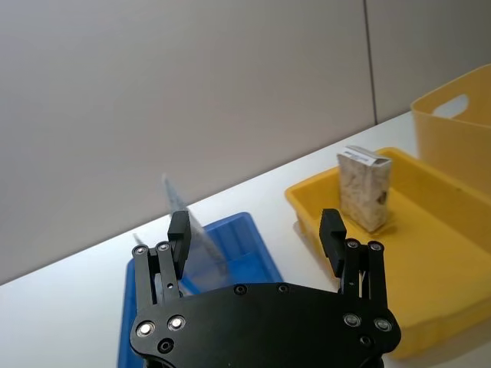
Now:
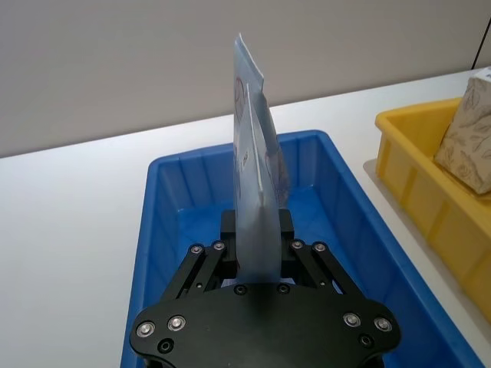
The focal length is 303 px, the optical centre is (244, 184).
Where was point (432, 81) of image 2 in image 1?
[343, 143]
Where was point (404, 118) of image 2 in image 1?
[305, 188]
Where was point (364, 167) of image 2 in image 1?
[293, 228]
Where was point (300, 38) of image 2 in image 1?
[227, 140]
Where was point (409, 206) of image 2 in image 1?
[322, 253]
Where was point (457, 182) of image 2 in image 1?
[358, 226]
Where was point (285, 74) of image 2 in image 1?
[225, 166]
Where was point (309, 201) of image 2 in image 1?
[252, 264]
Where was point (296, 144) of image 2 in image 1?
[230, 225]
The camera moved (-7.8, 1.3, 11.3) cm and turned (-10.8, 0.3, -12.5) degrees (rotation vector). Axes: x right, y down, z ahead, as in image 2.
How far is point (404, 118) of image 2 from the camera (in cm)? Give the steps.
Match in image 1: (305, 188)
Lens distortion: small
Corrected for the turn = (305, 188) rotated by (10.8, -0.3, 12.5) degrees = (308, 144)
Shift in x = 308 − 404 = -96 px
Pixels from centre = 308 − 244 = 64 px
Depth = (focal length × move right − pixels from centre × move ahead) ÷ shift = (303 × (-7.8) − 64 × 11.3) ÷ (-96) = (-2363.4 − 723.2) ÷ (-96) = -3086.6 ÷ (-96) = 32.2 cm
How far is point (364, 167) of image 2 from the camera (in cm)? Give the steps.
Match in image 1: (293, 228)
Lens distortion: small
Corrected for the turn = (293, 228) rotated by (10.8, -0.3, 12.5) degrees = (286, 180)
Shift in x = 286 − 364 = -78 px
Pixels from centre = 286 − 244 = 42 px
Depth = (focal length × move right − pixels from centre × move ahead) ÷ shift = (303 × (-7.8) − 42 × 11.3) ÷ (-78) = (-2363.4 − 474.6) ÷ (-78) = -2838 ÷ (-78) = 36.4 cm
